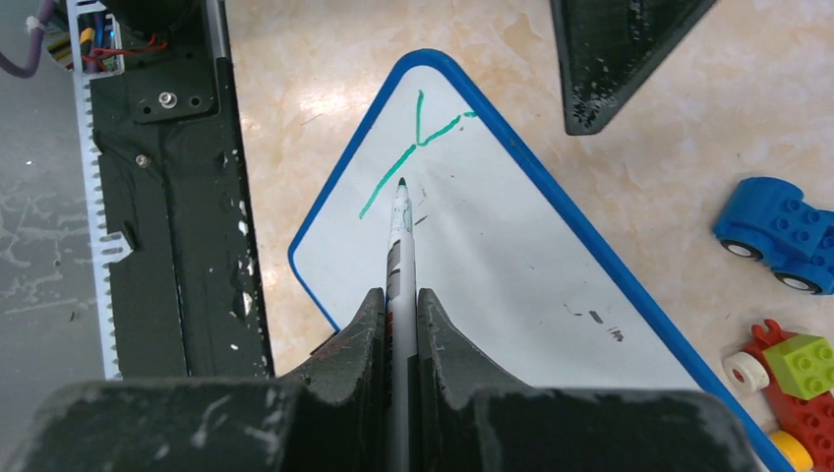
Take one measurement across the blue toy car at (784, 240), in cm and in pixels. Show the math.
True size ≈ 5.0 cm
Opposite edges: (769, 266), (806, 203)
Size in pixels = √((806 − 769)² + (266 − 203)²) = 73 px
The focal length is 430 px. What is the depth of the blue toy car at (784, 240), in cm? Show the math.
Depth = focal length × true size ÷ size in pixels = 430 × 5.0 ÷ 73 = 29.5 cm
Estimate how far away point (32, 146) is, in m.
0.35
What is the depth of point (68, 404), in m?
0.03
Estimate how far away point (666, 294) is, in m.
0.33
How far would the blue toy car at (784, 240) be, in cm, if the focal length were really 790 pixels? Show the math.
Depth = focal length × true size ÷ size in pixels = 790 × 5.0 ÷ 73 = 54.1 cm
